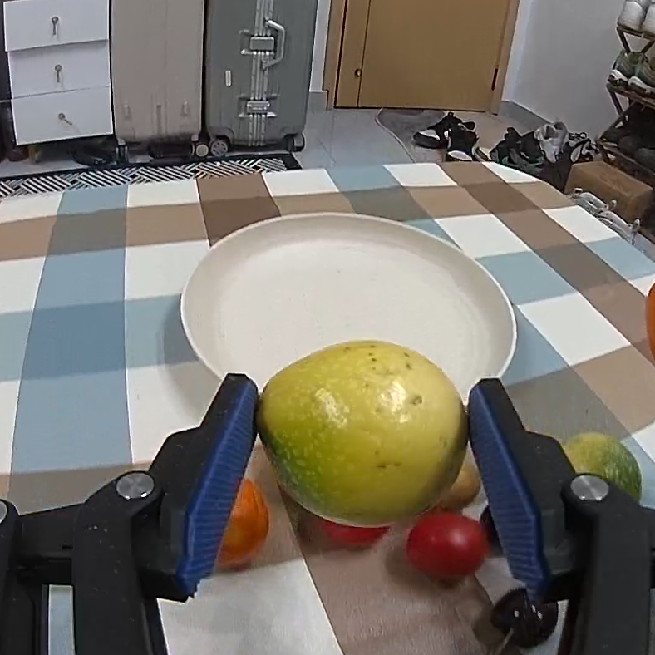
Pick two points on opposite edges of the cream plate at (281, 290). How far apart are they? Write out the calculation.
True size ~ 22.9 cm
Edge pixels: (182, 294), (512, 310)
Size in the image = sqrt((512 - 182)**2 + (310 - 294)**2) = 330 px
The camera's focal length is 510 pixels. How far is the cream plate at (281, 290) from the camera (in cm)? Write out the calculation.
Distance = focal length * true size / size in the image = 510 * 22.9 / 330 = 35.4 cm
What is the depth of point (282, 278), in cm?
39.1
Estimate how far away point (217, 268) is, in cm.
36.6
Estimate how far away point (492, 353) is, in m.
0.332
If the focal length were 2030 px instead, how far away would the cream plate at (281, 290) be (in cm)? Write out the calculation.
Distance = focal length * true size / size in the image = 2030 * 22.9 / 330 = 140.9 cm
